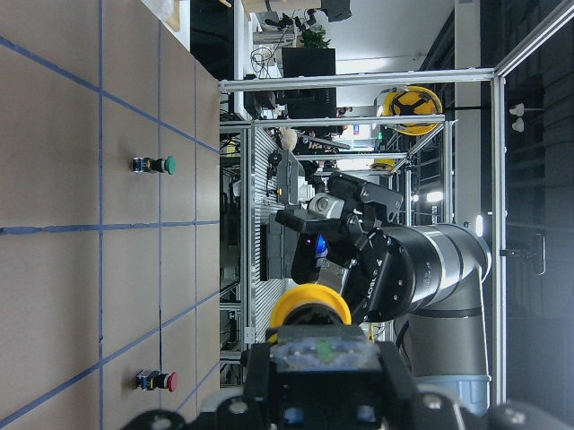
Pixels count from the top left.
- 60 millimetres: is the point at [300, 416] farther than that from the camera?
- Yes
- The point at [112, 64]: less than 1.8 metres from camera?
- Yes
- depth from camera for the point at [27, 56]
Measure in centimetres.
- 56.1 centimetres
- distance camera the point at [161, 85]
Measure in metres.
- 0.985 metres
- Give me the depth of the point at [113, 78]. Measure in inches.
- 30.5 inches
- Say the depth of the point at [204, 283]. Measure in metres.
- 1.283 metres
